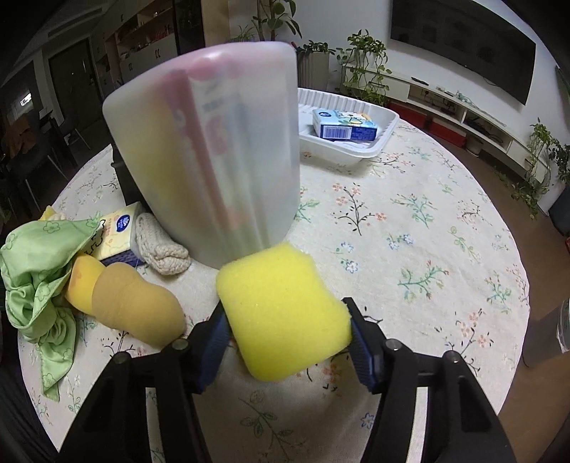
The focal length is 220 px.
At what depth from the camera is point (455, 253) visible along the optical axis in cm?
14.4

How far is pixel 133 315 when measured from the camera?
9.0cm

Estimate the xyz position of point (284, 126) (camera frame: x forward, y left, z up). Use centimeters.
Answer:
(10.1, 0.0, 6.3)

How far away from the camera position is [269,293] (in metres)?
0.101

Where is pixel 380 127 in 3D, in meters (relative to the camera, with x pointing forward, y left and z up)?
(0.282, -0.150, 0.189)

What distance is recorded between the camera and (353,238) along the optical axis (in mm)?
155

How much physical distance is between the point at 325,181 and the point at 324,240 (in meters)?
0.069

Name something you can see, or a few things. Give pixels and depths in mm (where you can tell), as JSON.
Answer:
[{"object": "tan cushion", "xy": [135, 306], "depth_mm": 91}, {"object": "green cloth", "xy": [39, 271]}, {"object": "frosted container", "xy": [214, 157], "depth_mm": 79}]

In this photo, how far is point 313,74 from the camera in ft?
4.344

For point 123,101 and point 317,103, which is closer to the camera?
point 123,101

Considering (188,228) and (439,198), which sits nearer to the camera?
(188,228)

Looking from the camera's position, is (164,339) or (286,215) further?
(286,215)

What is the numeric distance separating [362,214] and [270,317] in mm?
117

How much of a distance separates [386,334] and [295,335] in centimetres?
6.2

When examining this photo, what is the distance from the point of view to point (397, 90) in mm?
1155

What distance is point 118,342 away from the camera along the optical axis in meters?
0.107

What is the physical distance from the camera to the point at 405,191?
18.9 cm
